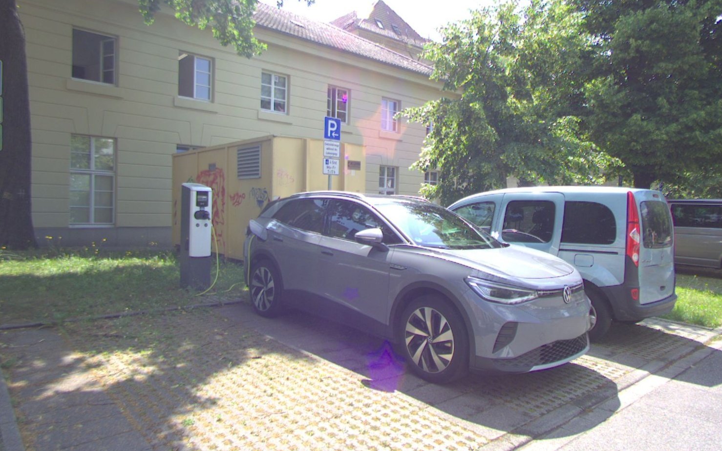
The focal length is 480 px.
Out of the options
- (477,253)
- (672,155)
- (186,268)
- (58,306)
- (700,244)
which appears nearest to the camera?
(477,253)

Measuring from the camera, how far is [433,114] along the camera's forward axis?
11.4 m

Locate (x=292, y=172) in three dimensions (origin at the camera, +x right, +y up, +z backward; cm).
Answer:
(-136, 101, -957)

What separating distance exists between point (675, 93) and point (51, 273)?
15465 mm

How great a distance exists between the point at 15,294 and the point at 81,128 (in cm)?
980

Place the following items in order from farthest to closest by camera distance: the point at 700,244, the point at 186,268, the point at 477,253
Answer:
the point at 700,244
the point at 186,268
the point at 477,253

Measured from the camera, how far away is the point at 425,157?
12.0 metres

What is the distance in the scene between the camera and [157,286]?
23.9ft

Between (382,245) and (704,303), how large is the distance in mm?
6461

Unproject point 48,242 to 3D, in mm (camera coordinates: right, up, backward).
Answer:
(-9213, -472, -14004)

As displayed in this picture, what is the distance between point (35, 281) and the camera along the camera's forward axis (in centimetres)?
742

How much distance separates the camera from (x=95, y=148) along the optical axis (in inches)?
601

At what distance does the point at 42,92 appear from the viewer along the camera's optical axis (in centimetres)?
1378

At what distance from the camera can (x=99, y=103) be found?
48.6 feet

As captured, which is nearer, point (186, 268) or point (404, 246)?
point (404, 246)

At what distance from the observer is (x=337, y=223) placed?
5495 mm

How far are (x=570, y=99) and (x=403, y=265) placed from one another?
14.4 meters

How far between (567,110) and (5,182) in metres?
15.8

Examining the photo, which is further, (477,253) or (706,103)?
(706,103)

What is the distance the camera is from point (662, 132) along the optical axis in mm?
12904

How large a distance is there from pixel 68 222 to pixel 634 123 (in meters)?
16.6

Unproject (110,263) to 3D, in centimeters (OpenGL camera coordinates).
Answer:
(-504, -73, -960)

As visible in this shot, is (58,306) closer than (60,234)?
Yes
